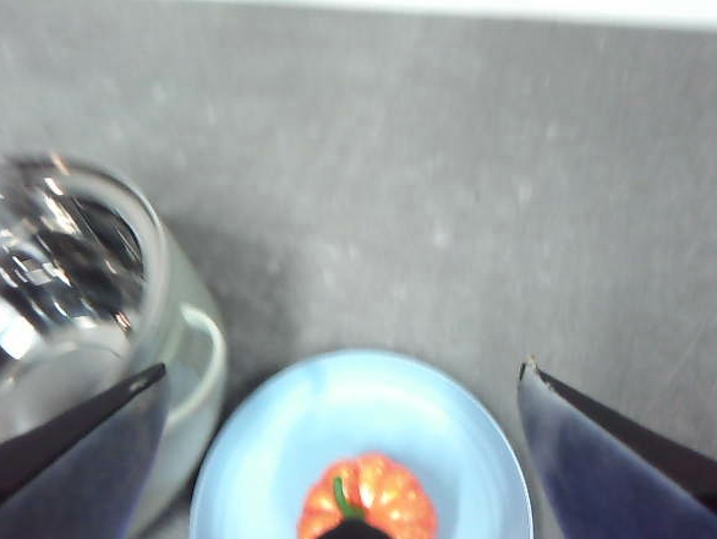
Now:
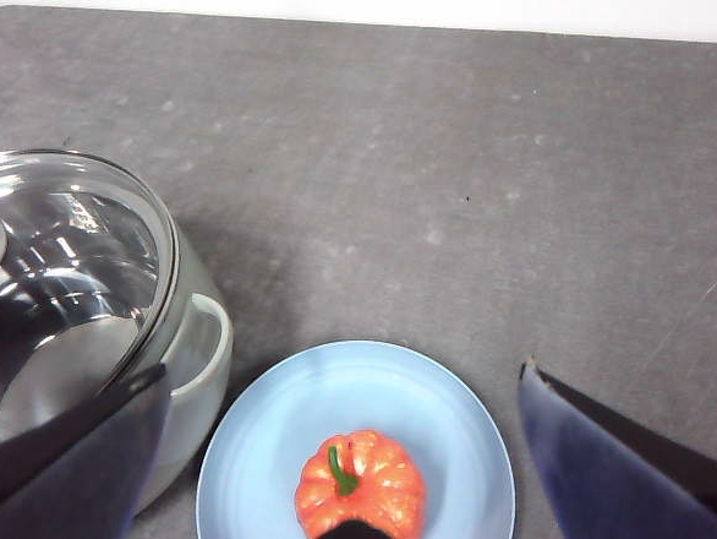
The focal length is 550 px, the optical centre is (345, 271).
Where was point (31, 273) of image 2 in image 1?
[11, 281]
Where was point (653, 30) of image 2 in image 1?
[671, 15]
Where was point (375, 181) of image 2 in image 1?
[378, 178]
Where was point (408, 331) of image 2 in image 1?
[415, 341]
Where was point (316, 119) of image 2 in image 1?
[315, 110]
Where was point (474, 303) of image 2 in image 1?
[485, 310]
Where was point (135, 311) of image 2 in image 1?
[123, 321]
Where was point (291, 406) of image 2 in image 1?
[292, 423]
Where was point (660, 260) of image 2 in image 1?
[682, 265]
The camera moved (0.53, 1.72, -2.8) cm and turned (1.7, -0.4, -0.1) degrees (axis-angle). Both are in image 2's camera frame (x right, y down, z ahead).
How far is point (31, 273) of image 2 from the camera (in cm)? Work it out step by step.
In image 1: (11, 281)
Lens distortion: small
Without the rotation = (11, 281) rotated by (-1.7, 0.4, 0.1) degrees = (16, 297)
Parallax in y = 297 - 273 = 24 px
Pixels from centre = 297 - 271 = 26 px
Depth = (focal length × move down - pixels from centre × move ahead) / parallax = (550 × 1.72 - 26 × (-2.8)) / 24 = (946 - (-72.8)) / 24 = 1018.8 / 24 = 42.4 cm
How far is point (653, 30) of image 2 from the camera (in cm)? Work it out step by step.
In image 1: (671, 15)
Lens distortion: small
Without the rotation = (671, 15) rotated by (-1.7, 0.4, 0.1) degrees = (672, 34)
Parallax in x = 672 - 653 = 19 px
Pixels from centre = 672 - 345 = 327 px
Depth = (focal length × move right - pixels from centre × move ahead) / parallax = (550 × 0.53 - 327 × (-2.8)) / 19 = (291.5 - (-915.6)) / 19 = 1207.1 / 19 = 63.5 cm
